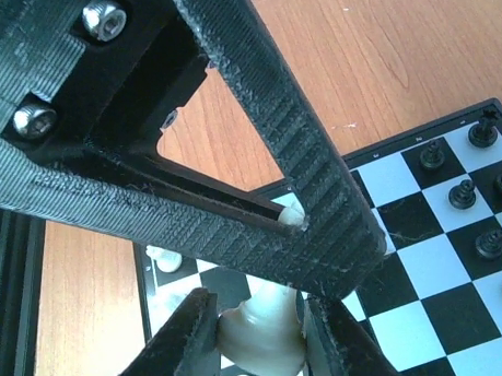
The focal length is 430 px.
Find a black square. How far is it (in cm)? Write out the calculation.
Position in the image: (464, 324)
Endpoints: (435, 329), (485, 307)
Apparent span = √((485 - 435)² + (329 - 307)²) = 55 px
Actual span ≈ 3.1 cm
Distance from the camera = focal length · actual span / apparent span = 430 · 3.1 / 55 = 24.2 cm
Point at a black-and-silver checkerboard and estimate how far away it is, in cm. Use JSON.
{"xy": [439, 313], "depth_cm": 24.4}
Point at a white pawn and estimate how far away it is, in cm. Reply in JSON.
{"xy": [172, 266], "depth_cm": 29.9}
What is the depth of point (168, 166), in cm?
11.0
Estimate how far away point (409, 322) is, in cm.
24.5
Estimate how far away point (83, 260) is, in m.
0.34
